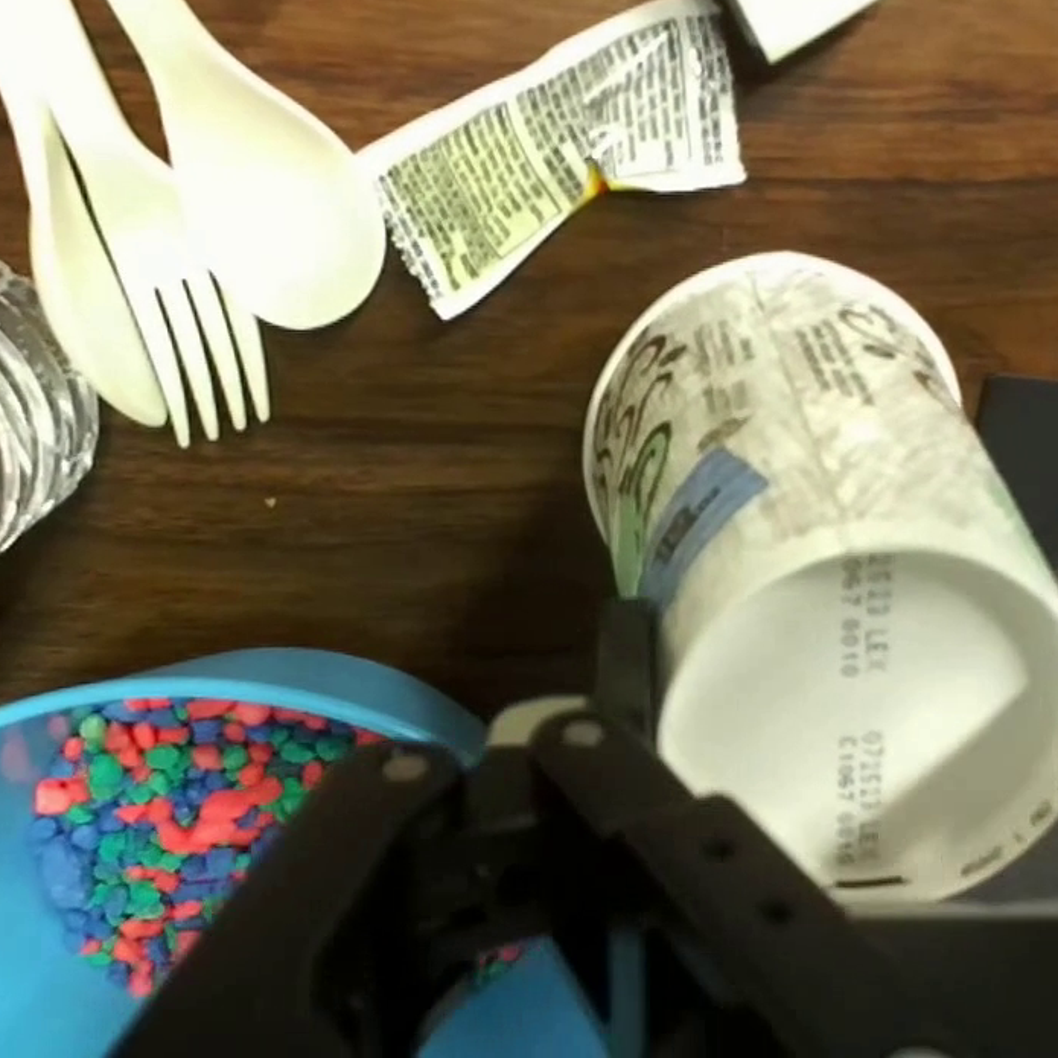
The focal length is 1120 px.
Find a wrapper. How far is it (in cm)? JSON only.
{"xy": [559, 145], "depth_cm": 23.2}
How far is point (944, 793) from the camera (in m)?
0.156
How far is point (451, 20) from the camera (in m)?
0.224
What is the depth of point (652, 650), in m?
0.148
